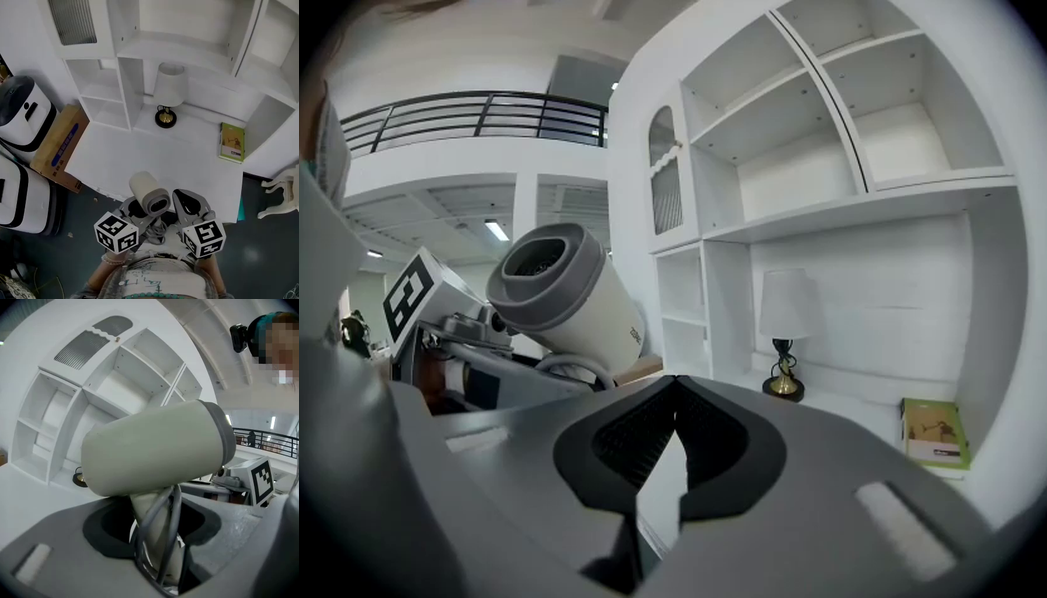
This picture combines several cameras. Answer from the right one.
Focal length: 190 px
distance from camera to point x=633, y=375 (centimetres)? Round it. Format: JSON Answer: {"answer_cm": 96}
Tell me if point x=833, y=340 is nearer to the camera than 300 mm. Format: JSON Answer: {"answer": false}
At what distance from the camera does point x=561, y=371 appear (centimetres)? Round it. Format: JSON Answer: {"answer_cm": 11}
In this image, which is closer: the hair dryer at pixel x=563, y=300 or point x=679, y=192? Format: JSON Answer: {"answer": "hair dryer at pixel x=563, y=300"}
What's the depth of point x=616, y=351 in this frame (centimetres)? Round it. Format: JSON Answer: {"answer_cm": 12}
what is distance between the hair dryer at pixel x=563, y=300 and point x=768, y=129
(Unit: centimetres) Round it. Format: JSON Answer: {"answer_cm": 67}
